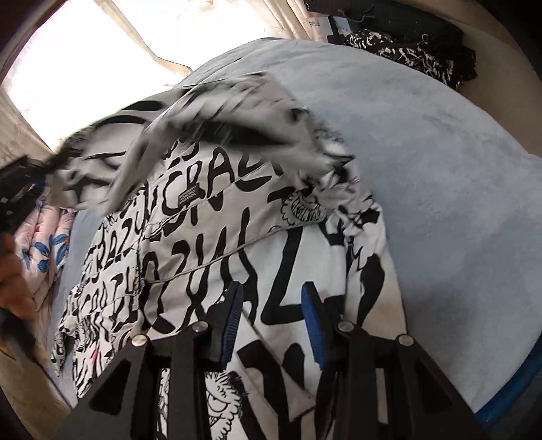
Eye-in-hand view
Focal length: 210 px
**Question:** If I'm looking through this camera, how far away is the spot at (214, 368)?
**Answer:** 6.4 centimetres

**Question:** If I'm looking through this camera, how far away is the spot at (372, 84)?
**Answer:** 24.3 centimetres

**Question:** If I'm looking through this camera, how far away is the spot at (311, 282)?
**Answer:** 11.7 centimetres

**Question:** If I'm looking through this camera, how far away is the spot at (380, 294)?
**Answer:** 10.8 centimetres

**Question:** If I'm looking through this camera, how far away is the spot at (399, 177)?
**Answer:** 15.9 centimetres

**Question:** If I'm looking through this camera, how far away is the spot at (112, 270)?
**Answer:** 30.8 centimetres

